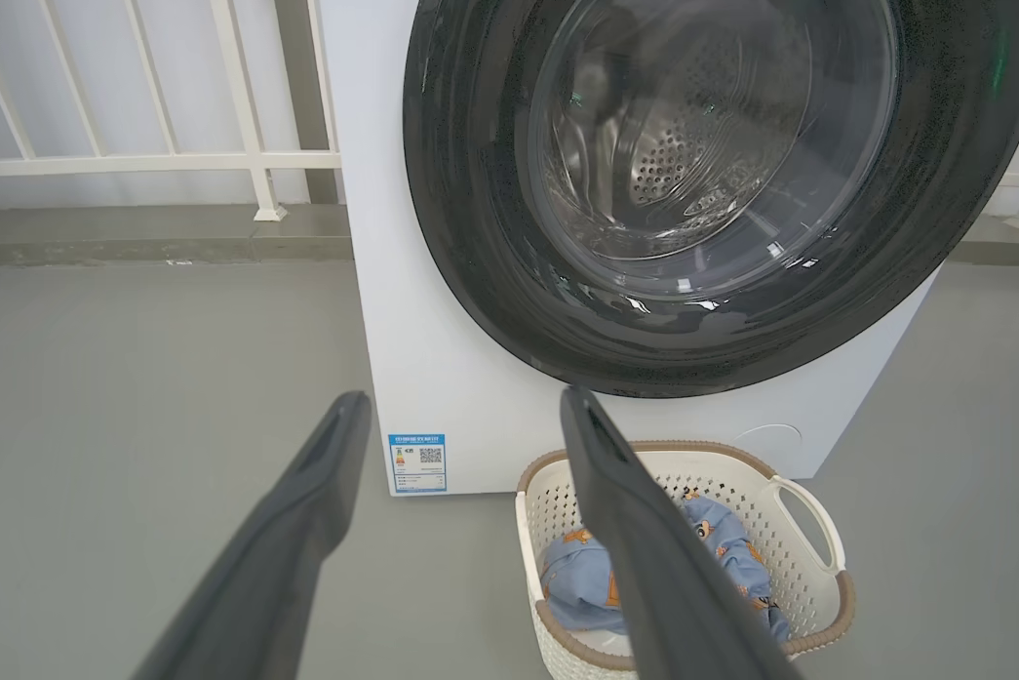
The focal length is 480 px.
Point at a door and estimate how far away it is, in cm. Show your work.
Pixel: (461, 173)
Opposite edges: (411, 188), (994, 188)
Size in the image = 994 - 411 = 583 px
Real size ≈ 46.1 cm
Distance = focal length × real size / size in the image = 480 × 46.1 / 583 = 38.0 cm
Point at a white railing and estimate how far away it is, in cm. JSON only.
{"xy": [100, 160], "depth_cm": 109.6}
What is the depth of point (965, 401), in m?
0.799
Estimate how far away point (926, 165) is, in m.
0.364
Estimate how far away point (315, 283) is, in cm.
109.6
